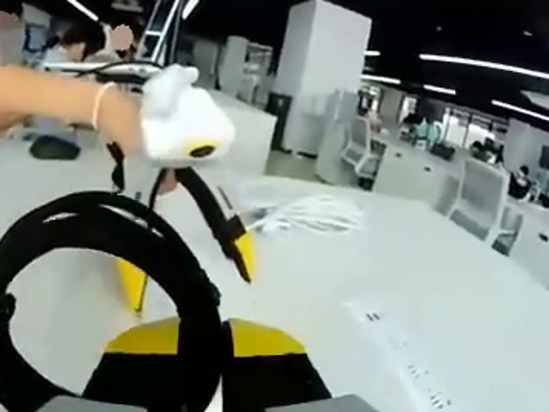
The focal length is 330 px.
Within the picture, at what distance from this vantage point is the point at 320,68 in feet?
14.376

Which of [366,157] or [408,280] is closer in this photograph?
[408,280]

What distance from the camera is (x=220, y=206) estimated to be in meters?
0.318

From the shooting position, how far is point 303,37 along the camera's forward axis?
171.71 inches

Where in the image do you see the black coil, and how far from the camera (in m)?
(79,275), 0.262 m

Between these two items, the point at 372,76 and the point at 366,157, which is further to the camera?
the point at 372,76

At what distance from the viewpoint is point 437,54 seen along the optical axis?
430.5 centimetres

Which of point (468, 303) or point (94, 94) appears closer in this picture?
point (94, 94)

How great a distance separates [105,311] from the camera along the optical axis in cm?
23.8

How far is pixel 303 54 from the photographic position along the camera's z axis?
4348 millimetres

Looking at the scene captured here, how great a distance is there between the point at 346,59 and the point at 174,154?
188.53 inches

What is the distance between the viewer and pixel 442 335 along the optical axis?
0.327 m

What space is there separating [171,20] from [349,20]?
14.868 feet

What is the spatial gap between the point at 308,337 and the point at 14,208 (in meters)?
0.370

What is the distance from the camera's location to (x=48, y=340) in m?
0.183

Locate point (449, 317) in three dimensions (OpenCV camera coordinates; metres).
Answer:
(0.238, 0.147, 0.368)

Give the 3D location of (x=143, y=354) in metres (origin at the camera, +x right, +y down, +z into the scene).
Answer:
(-0.036, 0.044, 0.082)

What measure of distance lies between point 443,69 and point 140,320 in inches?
228.50

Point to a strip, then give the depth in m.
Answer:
(432, 398), 0.233 m
